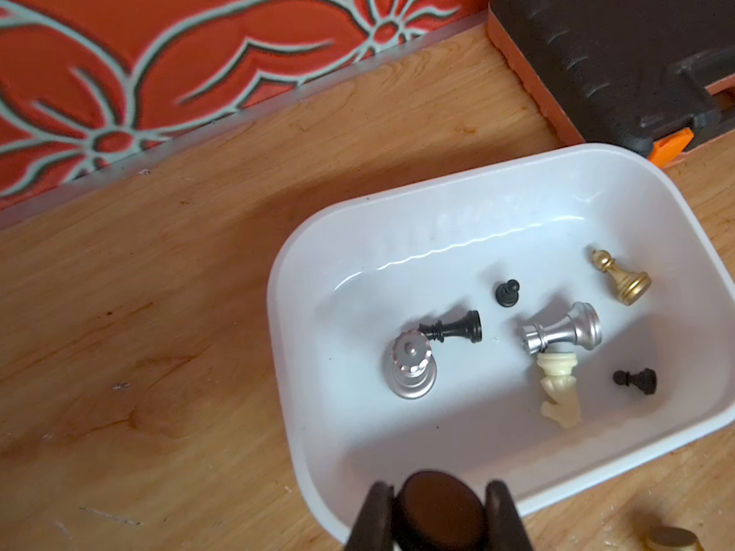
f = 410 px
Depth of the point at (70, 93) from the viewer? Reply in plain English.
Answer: Its depth is about 302mm.
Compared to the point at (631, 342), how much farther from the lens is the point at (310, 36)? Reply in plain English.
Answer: About 91mm.
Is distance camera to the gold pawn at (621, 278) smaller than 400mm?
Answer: yes
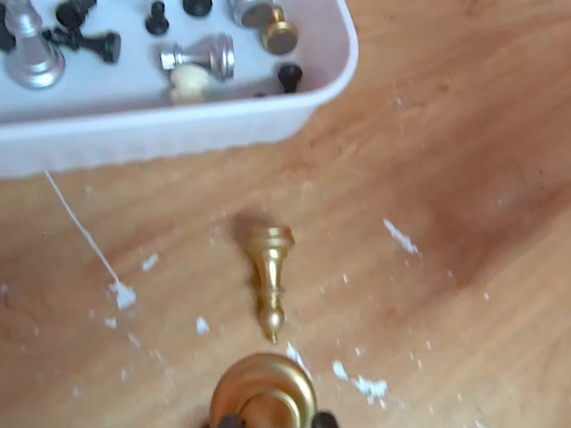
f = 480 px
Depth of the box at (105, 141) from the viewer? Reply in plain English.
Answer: Its depth is about 237mm.
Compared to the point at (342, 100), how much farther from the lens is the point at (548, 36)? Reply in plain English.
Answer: About 99mm.
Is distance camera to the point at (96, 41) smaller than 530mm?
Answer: yes
